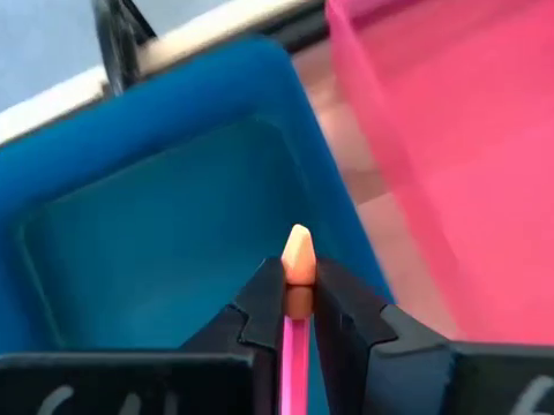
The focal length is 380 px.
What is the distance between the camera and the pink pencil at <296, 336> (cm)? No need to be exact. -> 10
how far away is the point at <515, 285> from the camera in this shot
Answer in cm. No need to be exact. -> 21
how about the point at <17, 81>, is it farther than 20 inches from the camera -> yep
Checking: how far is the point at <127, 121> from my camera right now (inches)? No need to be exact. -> 7
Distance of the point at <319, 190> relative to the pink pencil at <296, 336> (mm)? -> 112
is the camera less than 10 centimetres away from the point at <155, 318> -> nope
